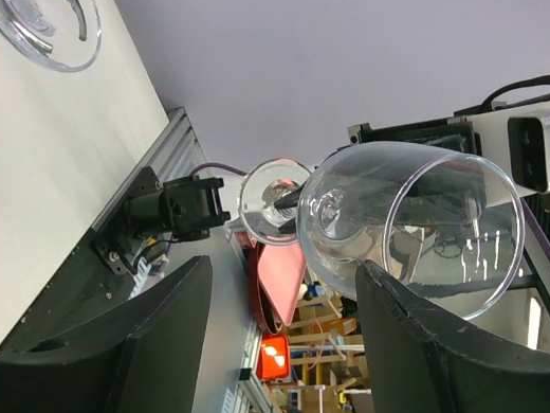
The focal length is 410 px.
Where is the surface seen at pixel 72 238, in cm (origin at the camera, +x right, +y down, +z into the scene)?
(-24.8, 4.0, 50.6)

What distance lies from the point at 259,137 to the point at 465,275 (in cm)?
73.8

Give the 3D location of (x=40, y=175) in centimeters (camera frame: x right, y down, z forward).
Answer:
(-26.9, -3.6, 47.5)

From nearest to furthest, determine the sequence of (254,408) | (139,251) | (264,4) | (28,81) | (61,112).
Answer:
(28,81)
(61,112)
(139,251)
(264,4)
(254,408)

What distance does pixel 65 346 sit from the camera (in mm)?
71

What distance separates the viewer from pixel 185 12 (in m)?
0.74

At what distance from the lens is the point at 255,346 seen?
102.2 centimetres

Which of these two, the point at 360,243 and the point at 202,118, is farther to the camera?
the point at 202,118

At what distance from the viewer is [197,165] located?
880mm

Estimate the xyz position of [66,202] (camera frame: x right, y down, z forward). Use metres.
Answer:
(-0.256, -0.004, 0.506)

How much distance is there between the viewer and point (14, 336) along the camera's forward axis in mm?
407

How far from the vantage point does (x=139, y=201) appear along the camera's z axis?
1.954ft

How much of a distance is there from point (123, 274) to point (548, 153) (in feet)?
1.72

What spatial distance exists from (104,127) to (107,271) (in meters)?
0.21

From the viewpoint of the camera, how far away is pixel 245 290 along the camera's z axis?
1.01m

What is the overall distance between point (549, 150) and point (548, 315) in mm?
5467

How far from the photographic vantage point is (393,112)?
79.9cm

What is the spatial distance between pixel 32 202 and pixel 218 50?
0.46 metres

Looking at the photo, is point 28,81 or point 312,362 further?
point 312,362

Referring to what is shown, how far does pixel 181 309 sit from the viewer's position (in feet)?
0.35

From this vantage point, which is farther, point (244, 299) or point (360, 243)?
point (244, 299)

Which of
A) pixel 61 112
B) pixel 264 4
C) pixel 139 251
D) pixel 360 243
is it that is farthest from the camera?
pixel 264 4

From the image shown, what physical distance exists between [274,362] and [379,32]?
2.74m
